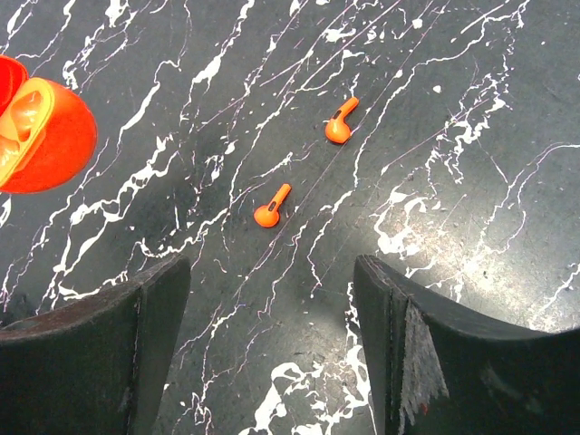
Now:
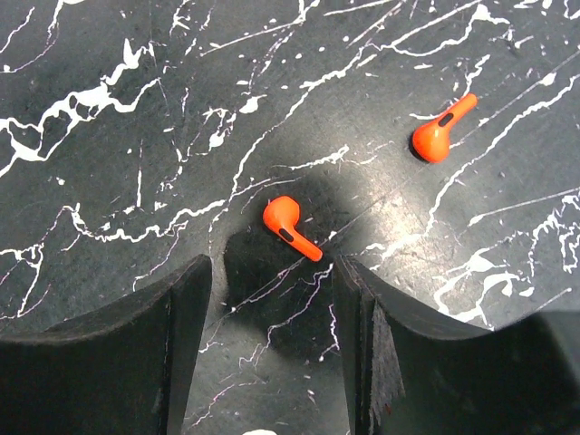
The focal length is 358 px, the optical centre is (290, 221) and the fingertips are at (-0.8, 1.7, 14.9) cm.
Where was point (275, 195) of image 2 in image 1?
[256, 195]
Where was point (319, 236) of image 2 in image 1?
[288, 212]
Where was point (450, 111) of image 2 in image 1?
[339, 109]
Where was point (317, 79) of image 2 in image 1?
[264, 120]
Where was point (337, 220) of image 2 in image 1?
[297, 198]
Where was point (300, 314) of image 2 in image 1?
[290, 268]
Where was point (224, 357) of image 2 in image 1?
[248, 314]
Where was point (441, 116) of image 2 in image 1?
[335, 114]
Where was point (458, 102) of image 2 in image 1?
[344, 103]
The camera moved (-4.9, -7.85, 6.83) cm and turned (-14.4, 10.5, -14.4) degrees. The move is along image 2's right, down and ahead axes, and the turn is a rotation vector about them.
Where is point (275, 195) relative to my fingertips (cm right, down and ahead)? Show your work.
In image 1: (256, 195)
Lens distortion: small
With the camera's turn undone = (256, 195) rotated by (14.4, -10.5, 14.4) degrees = (205, 82)
Parallax in y = 82 - 195 = -113 px
Pixels from centre = 82 - 221 = -139 px
Depth = (focal length * move down - pixels from centre * move ahead) / parallax = (358 * (-7.85) - (-139) * 6.83) / (-113) = (-2810.3 - (-949.37)) / (-113) = -1860.93 / (-113) = 16.5 cm
Right of the camera = (x - centre x) * depth / focal length = (275 - 290) * 16.5 / 358 = -0.7 cm
Down from the camera = (y - centre y) * depth / focal length = (195 - 221) * 16.5 / 358 = -1.2 cm
From the fingertips = (right, down, depth) - fingertips = (-0.7, -1.2, 16.5) - (-0.8, 1.7, 14.9) = (0.1, -2.9, 1.6) cm
Between the fingers? no
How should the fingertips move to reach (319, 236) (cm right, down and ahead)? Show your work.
In image 1: (288, 212)
Lens distortion: small
With the camera's turn undone = (288, 212) rotated by (14.4, -10.5, 14.4) degrees = (235, 110)
Parallax in y = 110 - 236 = -126 px
Pixels from centre = 110 - 221 = -111 px
Depth = (focal length * move down - pixels from centre * move ahead) / parallax = (358 * (-7.85) - (-111) * 6.83) / (-126) = (-2810.3 - (-758.13)) / (-126) = -2052.17 / (-126) = 16.3 cm
Right of the camera = (x - centre x) * depth / focal length = (319 - 290) * 16.3 / 358 = 1.3 cm
Down from the camera = (y - centre y) * depth / focal length = (236 - 221) * 16.3 / 358 = 0.7 cm
From the fingertips = (right, down, depth) - fingertips = (1.3, 0.7, 16.3) - (-0.8, 1.7, 14.9) = (2.1, -1.0, 1.4) cm
Between the fingers? no
